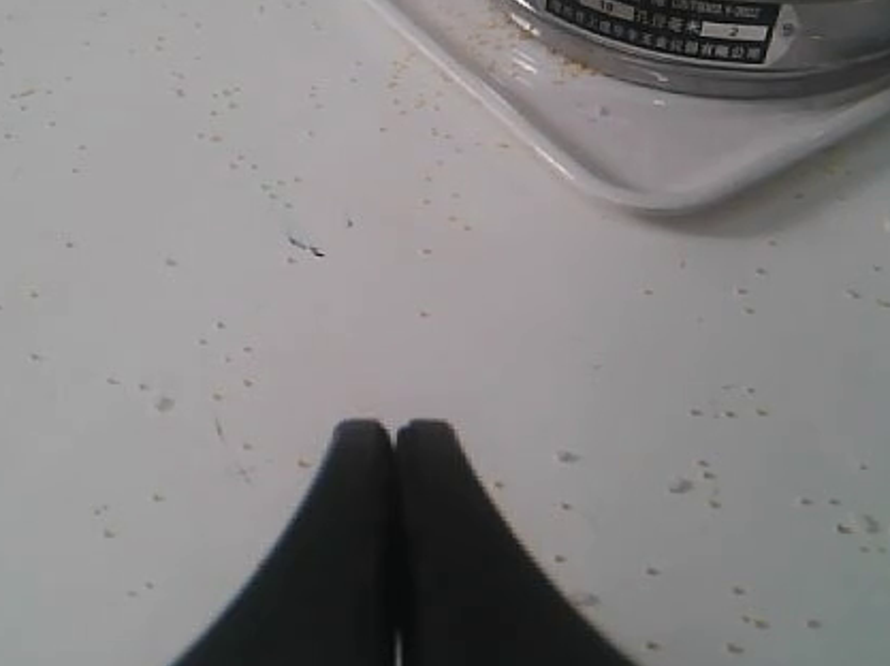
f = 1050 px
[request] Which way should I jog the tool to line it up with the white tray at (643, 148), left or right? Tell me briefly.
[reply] Hmm, right.
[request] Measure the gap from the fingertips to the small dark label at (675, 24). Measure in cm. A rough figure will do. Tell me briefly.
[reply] 25 centimeters in a straight line.
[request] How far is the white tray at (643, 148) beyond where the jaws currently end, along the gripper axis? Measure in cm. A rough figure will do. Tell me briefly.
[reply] 23 centimeters along the approach axis.
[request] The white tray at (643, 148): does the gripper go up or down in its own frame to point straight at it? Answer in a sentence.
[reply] The gripper should go down.
